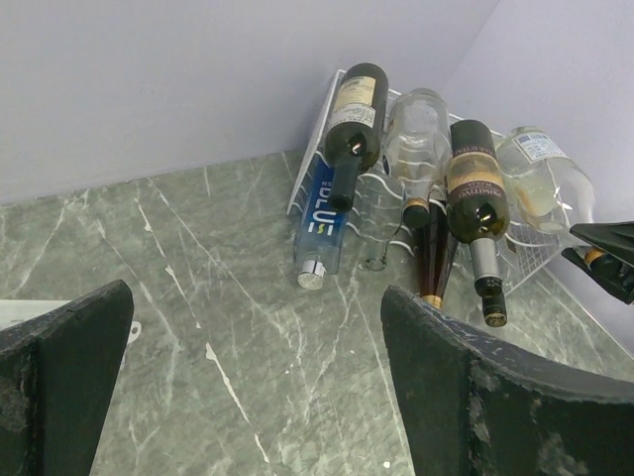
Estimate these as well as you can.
<question>In an image editor, if I drag the gripper horizontally until it overlaps the wine bottle at (356, 119), which direction, left or right, do I drag?</question>
<answer>right</answer>
<question>Should someone push the wine bottle at (356, 119) rightward, as the camera sees it, to bring it within the gripper's reach?</question>
<answer>no</answer>
<question>Suppose the gripper picks items starting from the bottom of the frame and working up. Which of the blue-labelled bottle at (318, 238) or the wine bottle at (356, 119) does it pick second?</question>
<answer>the wine bottle</answer>
